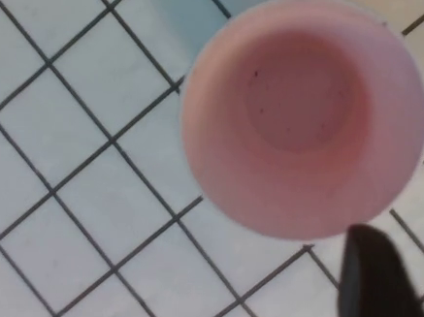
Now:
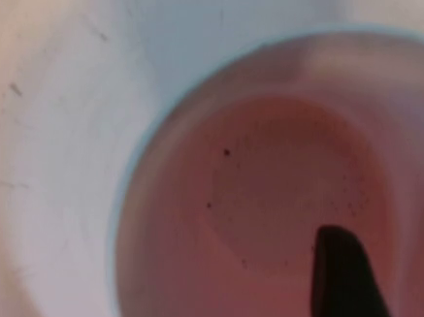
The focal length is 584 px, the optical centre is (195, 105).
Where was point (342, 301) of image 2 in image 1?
on the gripper
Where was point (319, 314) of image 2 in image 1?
on the gripper
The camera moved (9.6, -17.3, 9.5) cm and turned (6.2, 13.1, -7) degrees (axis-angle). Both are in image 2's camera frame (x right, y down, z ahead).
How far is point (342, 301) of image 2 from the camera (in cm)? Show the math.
Same point in image 1: it moves with the camera, so can't triangulate
Depth by eye: about 8.2 cm
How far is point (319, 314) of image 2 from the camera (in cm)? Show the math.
Same point in image 1: it moves with the camera, so can't triangulate
Depth by eye: about 8.0 cm
